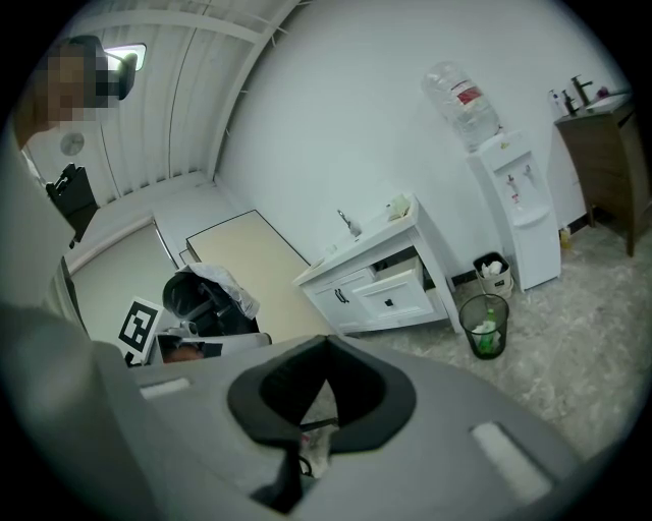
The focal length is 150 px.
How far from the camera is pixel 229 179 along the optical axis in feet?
5.981

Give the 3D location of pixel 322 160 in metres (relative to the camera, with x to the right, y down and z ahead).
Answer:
(-0.043, -0.788, 1.104)

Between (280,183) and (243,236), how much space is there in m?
0.680

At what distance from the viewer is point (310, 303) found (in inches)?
58.53

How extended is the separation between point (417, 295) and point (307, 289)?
869 millimetres

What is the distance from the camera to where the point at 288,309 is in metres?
1.357

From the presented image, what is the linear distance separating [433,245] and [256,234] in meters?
1.695

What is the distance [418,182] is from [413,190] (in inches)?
2.49

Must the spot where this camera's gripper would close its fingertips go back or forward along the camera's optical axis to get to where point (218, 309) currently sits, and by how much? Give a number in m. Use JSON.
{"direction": "forward", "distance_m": 0.372}

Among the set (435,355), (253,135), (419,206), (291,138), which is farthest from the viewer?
(253,135)

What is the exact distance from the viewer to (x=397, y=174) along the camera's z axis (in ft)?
2.936

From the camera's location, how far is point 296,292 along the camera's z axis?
1.487 m

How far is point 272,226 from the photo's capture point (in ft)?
5.845

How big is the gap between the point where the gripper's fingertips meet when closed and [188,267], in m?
0.615

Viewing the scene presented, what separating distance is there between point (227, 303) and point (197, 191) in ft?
7.576

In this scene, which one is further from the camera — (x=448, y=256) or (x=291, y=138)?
(x=291, y=138)

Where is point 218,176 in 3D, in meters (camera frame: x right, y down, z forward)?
(-1.700, -1.282, 1.926)

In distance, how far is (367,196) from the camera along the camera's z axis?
1.079 metres

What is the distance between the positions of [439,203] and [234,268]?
5.681 ft

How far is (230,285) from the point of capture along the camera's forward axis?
1.688ft

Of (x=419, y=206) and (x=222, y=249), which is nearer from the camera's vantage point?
(x=419, y=206)

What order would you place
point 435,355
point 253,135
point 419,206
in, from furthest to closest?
point 253,135 > point 419,206 > point 435,355

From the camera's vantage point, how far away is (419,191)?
878mm

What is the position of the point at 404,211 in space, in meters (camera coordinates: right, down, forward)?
(0.405, -0.250, 0.739)

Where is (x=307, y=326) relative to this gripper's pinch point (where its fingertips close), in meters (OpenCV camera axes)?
(-0.185, 0.575, 1.244)

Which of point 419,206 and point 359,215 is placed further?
point 359,215

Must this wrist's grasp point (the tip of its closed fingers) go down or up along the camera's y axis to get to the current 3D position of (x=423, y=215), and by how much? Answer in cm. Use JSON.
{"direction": "up", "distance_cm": 35.1}
